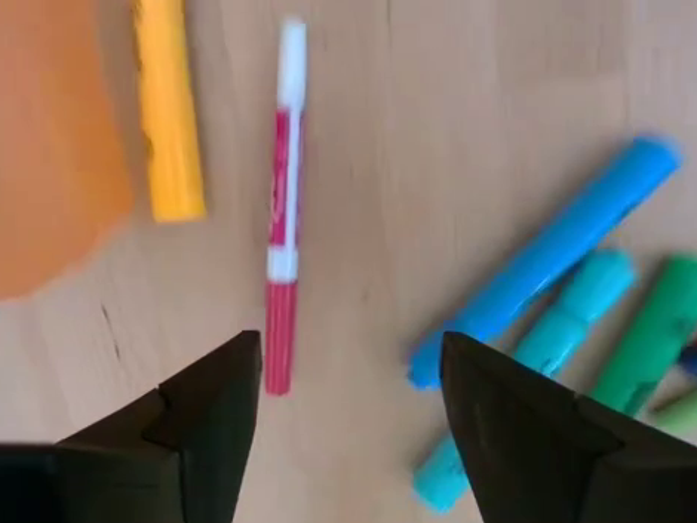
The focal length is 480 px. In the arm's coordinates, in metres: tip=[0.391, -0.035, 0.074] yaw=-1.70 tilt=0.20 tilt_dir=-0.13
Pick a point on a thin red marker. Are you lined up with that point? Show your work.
Thin red marker: at (282, 222)
Spot straight below the gripper: (332, 291)
Error right in the image ≈ -0.018 m
Error up in the image ≈ 0.027 m
Image right, in the arm's axes = (cos(yaw), sin(yaw)) = (cos(-1.70), sin(-1.70)) = (-0.129, -0.992)
Image up, in the arm's axes = (-sin(yaw), cos(yaw)) = (0.992, -0.129)
Move = error right * image right + error up * image up = -0.018 * (-0.129, -0.992) + 0.027 * (0.992, -0.129) = (0.029, 0.014) m
Target = tip + move = (0.391, -0.035) + (0.029, 0.014) = (0.420, -0.021) m
Distance to move = sqrt(0.029^2 + 0.014^2) = 0.032 m
Lined up (within 0.02 m)? 0.032 >= 0.02, so no
